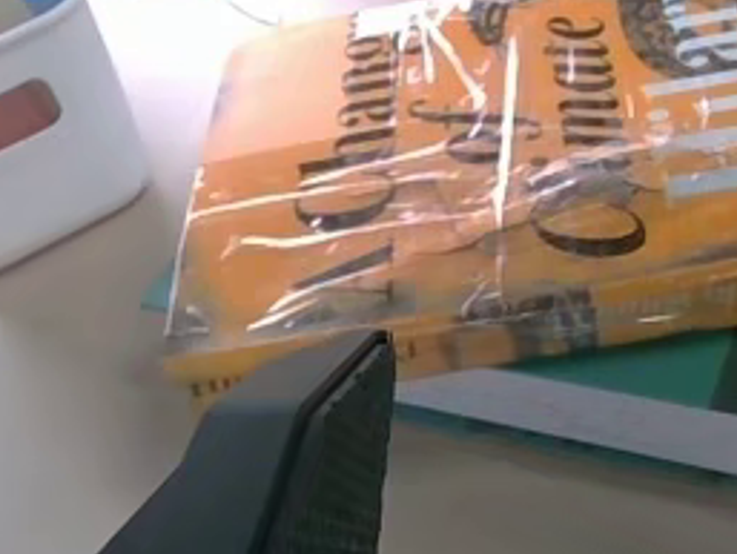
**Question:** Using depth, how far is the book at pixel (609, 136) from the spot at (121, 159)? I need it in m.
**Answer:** 0.210 meters

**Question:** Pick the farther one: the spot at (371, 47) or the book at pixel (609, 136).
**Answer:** the spot at (371, 47)

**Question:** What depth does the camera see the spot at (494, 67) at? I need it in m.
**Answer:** 0.348 meters

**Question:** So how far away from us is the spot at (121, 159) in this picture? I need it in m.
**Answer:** 0.447 meters

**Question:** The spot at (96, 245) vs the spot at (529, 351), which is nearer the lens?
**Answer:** the spot at (529, 351)

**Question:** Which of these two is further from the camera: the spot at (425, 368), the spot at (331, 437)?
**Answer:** the spot at (425, 368)

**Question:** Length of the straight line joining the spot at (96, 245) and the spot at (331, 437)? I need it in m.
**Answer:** 0.379 meters

